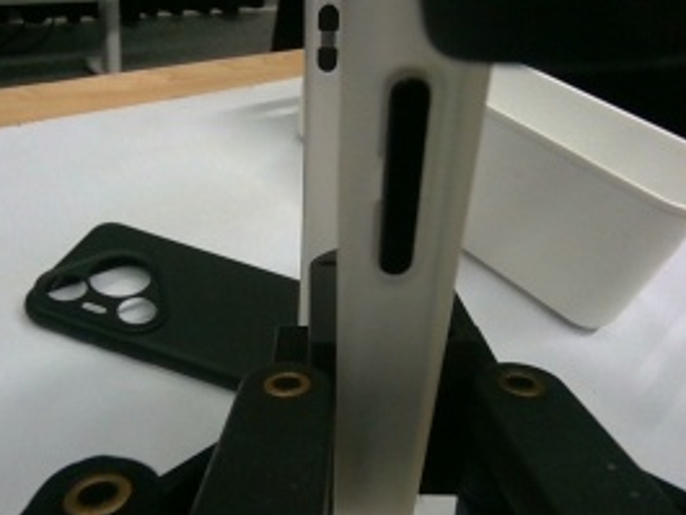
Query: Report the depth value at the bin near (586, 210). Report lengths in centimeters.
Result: It's 30.2 centimeters away.
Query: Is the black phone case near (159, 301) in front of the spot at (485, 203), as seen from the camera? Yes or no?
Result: Yes
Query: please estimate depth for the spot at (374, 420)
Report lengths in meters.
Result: 0.074 meters from the camera.
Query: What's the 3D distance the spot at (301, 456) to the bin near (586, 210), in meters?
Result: approx 0.280 meters
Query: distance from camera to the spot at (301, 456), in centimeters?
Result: Estimated at 6.0 centimeters.
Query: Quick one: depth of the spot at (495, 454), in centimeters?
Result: It's 6.7 centimeters away.
